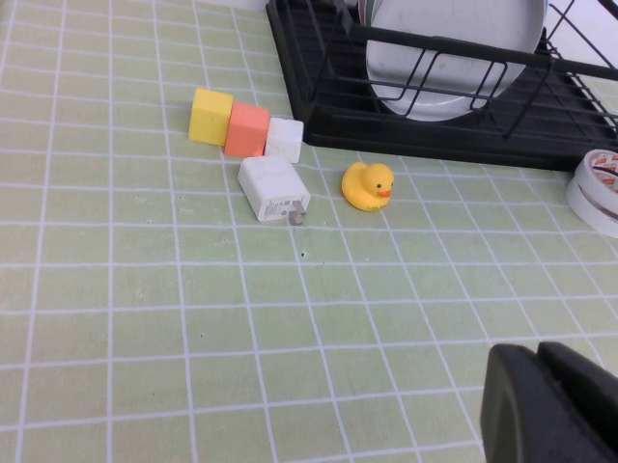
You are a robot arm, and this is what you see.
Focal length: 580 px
1. Does nudging the tape roll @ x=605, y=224 toward the left edge of the picture mean closing in on the white charger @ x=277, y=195 sideways?
A. no B. yes
B. yes
2. For someone facing the lens head-on, which arm, left or right, could reach the rack @ x=546, y=121 without crossing their body?
A. left B. right
A. left
3. For the slowest grab of the yellow toy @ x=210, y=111, should the gripper parked at the left or right edge of the picture be used?
A. left B. right
B. right
4. From which side should air be blown at the yellow toy to move it away from the photo's middle, right or left?
A. left B. right
B. right
5. If paint floods the photo upward from the bottom, does the tape roll stay clear of it longer than the yellow toy?
A. yes B. no
B. no
6. If you swept your gaze across the photo from one side edge to the other, which edge, right or left, should you start from to reach the tape roll as early as possible?
A. left B. right
B. right
